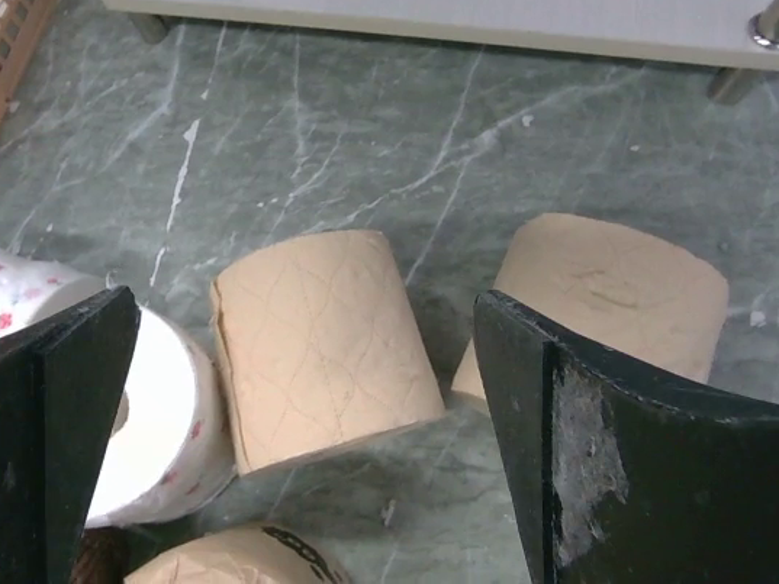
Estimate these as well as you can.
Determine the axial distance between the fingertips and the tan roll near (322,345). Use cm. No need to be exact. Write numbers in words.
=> Five centimetres
